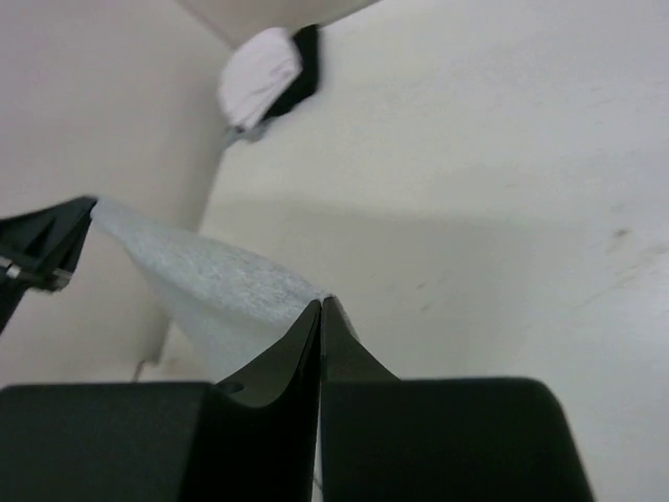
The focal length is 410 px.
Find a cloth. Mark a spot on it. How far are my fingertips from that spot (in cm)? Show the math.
Where the fingertips would meet: at (322, 308), depth ≈ 14.9 cm
Cloth: at (266, 65), depth ≈ 77.7 cm
Forward = object depth - fingertip depth = 77.7 - 14.9 = 62.8 cm
Right of the fingertips ≈ -12.9 cm
Down from the fingertips ≈ -37.9 cm
Distance = √(forward² + right² + down²) = √(62.8² + (-12.9)² + (-37.9)²) = 74.5 cm
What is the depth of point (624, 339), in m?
0.339
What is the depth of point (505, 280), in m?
0.419
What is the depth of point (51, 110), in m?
0.692
